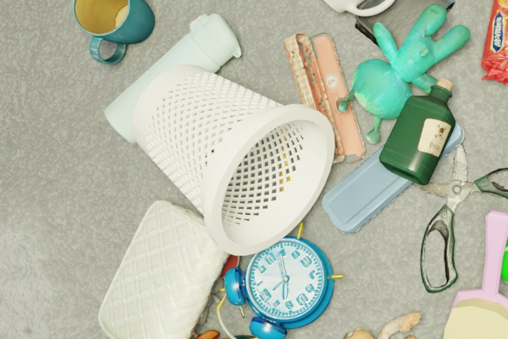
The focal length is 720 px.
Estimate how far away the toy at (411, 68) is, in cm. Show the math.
Endpoints: (340, 110), (443, 7)
Physical span ≈ 18.8 cm
Apparent span = √((443 − 340)² + (110 − 7)²) = 146 px
Distance from the camera = focal length × physical span ÷ apparent span = 720 × 18.8 ÷ 146 = 92.7 cm
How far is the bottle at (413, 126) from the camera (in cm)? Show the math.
Endpoints: (446, 80), (399, 176)
Physical span ≈ 13.3 cm
Apparent span = √((446 − 399)² + (176 − 80)²) = 107 px
Distance from the camera = focal length × physical span ÷ apparent span = 720 × 13.3 ÷ 107 = 89.5 cm
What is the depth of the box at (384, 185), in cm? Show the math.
Endpoints: (335, 225), (457, 123)
Physical span ≈ 20.8 cm
Apparent span = √((457 − 335)² + (225 − 123)²) = 159 px
Distance from the camera = focal length × physical span ÷ apparent span = 720 × 20.8 ÷ 159 = 94.2 cm
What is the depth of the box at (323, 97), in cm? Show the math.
Endpoints: (300, 32), (340, 162)
Physical span ≈ 18.2 cm
Apparent span = √((340 − 300)² + (162 − 32)²) = 136 px
Distance from the camera = focal length × physical span ÷ apparent span = 720 × 18.2 ÷ 136 = 96.4 cm
